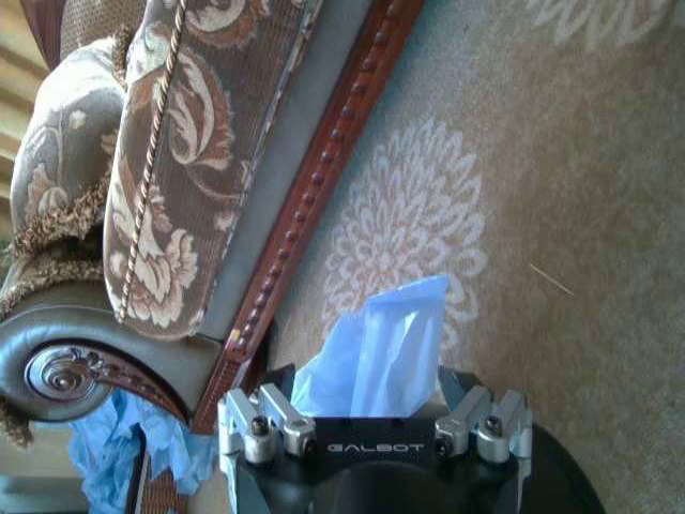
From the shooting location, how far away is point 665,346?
0.333m

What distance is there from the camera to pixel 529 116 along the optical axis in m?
0.500

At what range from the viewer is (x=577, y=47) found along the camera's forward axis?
46.2cm

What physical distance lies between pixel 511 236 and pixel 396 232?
9.42 inches

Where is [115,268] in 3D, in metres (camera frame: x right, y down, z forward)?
(-0.434, 0.007, 0.652)

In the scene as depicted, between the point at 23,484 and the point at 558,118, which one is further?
the point at 23,484

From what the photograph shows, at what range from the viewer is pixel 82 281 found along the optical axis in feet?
2.431

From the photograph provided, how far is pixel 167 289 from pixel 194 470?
0.669m

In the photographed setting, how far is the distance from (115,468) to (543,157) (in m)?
1.569

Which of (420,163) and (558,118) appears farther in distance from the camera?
(420,163)

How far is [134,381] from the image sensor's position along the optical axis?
0.838 meters

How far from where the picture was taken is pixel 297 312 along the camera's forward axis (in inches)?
37.64

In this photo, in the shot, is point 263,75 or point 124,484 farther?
point 124,484

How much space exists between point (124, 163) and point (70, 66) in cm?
62.0

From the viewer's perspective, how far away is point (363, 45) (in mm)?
641

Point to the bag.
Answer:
(380,347)

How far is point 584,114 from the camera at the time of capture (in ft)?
1.432

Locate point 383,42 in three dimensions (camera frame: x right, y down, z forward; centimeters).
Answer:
(7.1, -30.6, 64.2)
